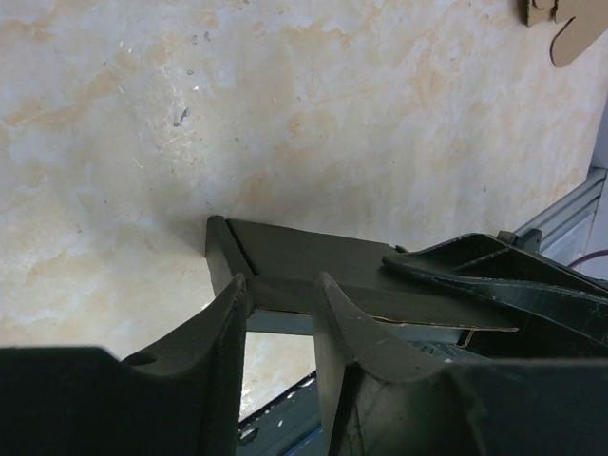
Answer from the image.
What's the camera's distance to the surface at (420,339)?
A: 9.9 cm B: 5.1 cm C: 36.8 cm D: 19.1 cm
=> D
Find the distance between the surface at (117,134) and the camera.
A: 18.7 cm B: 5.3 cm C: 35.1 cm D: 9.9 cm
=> A
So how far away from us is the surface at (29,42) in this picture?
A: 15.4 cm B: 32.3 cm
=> A
